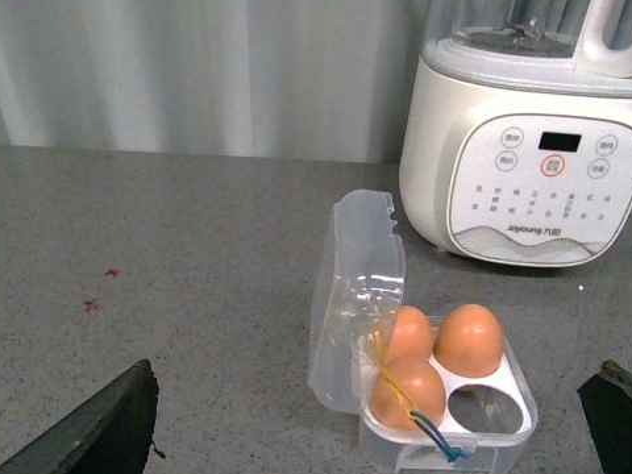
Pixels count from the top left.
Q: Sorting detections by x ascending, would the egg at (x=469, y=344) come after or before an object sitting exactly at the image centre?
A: after
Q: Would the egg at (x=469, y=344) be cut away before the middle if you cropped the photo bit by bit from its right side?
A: yes
